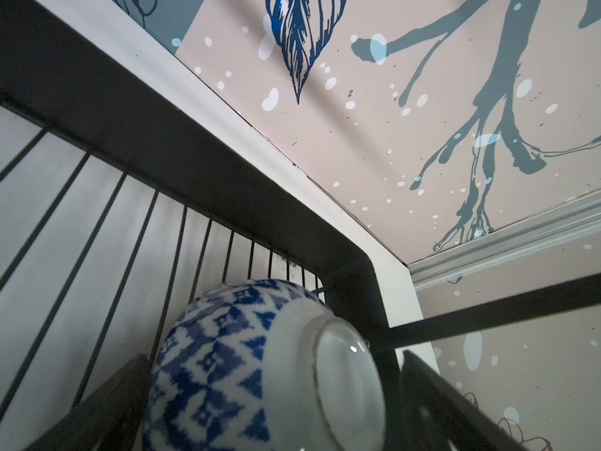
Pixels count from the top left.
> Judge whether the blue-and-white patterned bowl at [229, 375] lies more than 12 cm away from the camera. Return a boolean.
false
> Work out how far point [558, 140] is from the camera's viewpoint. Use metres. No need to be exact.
0.38
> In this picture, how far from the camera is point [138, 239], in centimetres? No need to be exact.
12
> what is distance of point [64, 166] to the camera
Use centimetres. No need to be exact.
11
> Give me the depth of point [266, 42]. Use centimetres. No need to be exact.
28
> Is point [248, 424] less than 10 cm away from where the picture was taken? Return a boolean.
true
